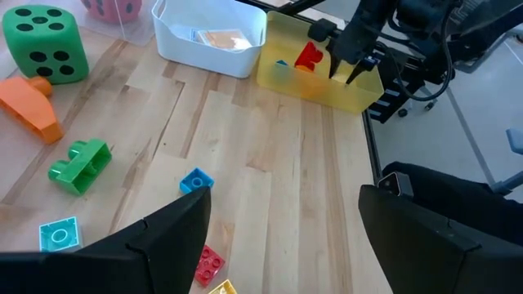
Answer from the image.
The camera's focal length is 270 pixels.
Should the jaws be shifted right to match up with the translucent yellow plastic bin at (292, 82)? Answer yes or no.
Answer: yes
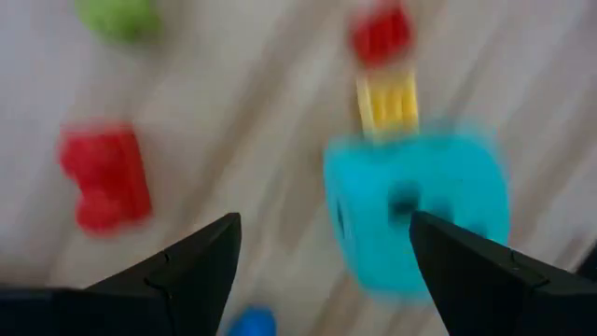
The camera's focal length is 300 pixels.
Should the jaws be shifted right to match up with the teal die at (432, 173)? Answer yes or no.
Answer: yes
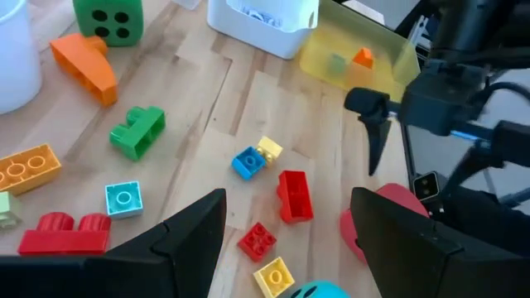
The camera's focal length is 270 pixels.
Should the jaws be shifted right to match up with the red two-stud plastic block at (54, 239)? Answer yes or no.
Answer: no
